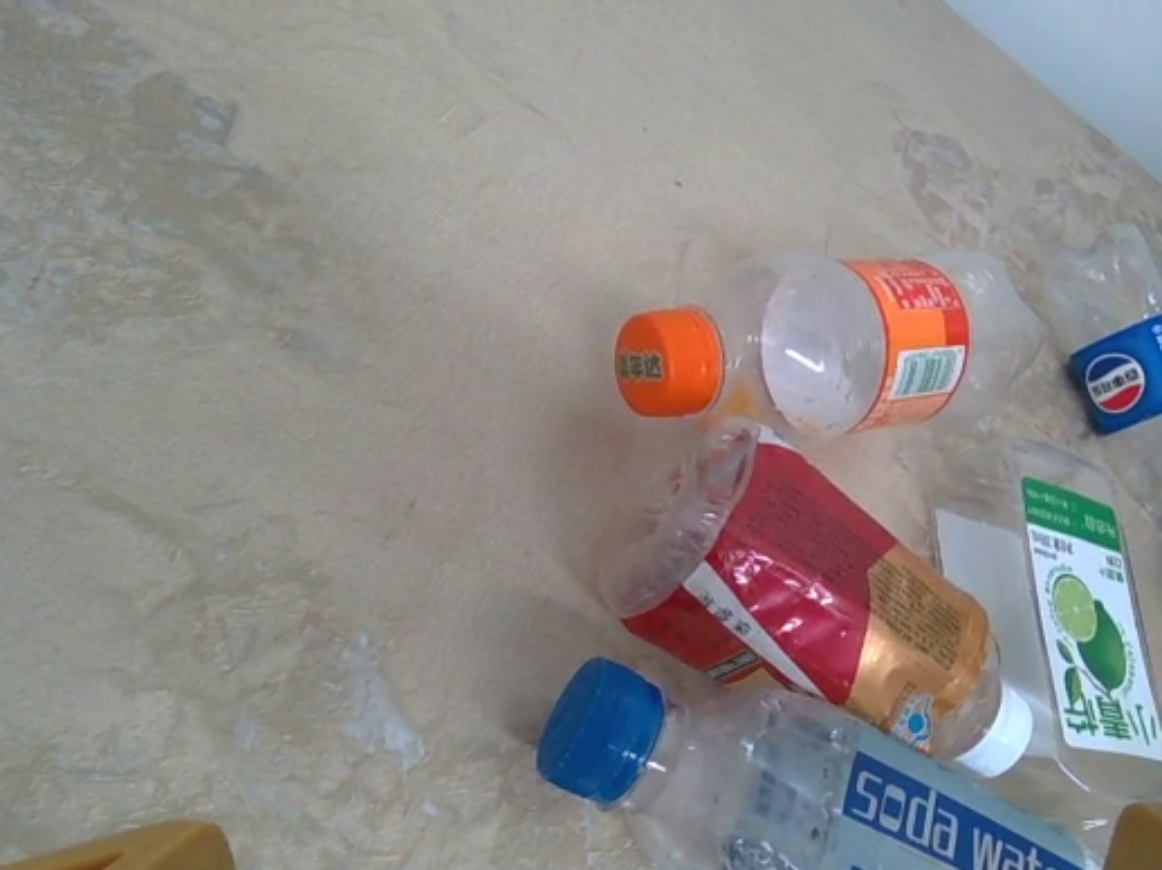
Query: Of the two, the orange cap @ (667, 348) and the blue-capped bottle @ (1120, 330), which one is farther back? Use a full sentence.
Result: Between the orange cap @ (667, 348) and the blue-capped bottle @ (1120, 330), the object deeper in the scene is the blue-capped bottle.
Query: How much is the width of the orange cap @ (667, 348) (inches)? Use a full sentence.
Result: In reality, the orange cap @ (667, 348) is 1.2 inches wide.
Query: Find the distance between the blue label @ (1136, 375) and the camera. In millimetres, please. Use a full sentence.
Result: From where the picture was taken, the blue label @ (1136, 375) is about 380 millimetres away.
